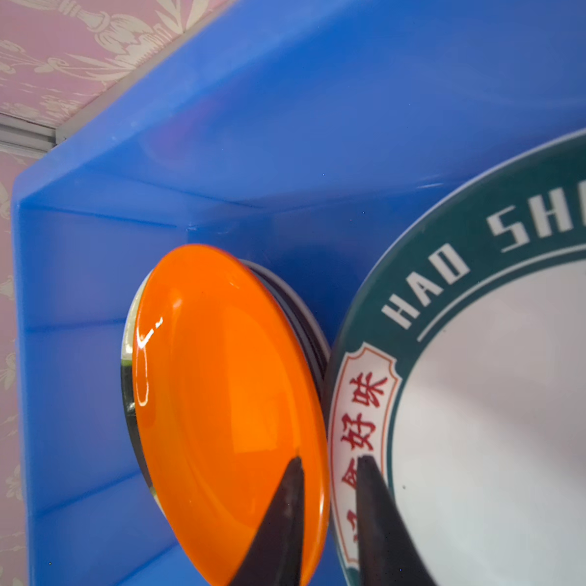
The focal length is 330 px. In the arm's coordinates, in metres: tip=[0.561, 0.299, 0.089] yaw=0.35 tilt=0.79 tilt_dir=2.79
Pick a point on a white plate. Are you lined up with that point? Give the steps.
White plate: pixel (569, 408)
Spot straight below the gripper: (383, 433)
Offset right in the picture ≈ 0.056 m
Offset up in the picture ≈ 0.017 m
Picture right, in the arm's axes = (cos(yaw), sin(yaw)) = (cos(0.35), sin(0.35)) = (0.939, 0.343)
Picture up, in the arm's axes = (-sin(yaw), cos(yaw)) = (-0.343, 0.939)
Move = offset right × picture right + offset up × picture up = 0.056 × (0.939, 0.343) + 0.017 × (-0.343, 0.939) = (0.047, 0.035) m
New position = tip + move = (0.561, 0.299) + (0.047, 0.035) = (0.608, 0.334) m
Length of the move = √(0.047² + 0.035²) = 0.059 m
Lined up (within 0.02 m)? 0.059 ≥ 0.02, so no
